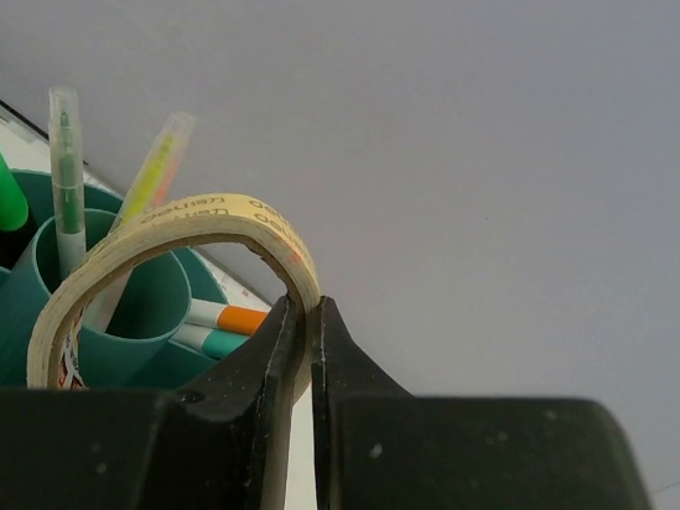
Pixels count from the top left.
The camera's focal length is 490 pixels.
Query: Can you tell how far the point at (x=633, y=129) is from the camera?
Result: 0.363 m
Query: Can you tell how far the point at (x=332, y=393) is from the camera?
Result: 0.076 m
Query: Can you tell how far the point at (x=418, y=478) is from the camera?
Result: 0.031 m
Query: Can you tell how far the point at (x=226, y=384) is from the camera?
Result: 0.081 m
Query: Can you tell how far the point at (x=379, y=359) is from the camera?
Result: 0.498 m
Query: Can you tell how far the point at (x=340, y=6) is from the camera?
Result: 0.341 m
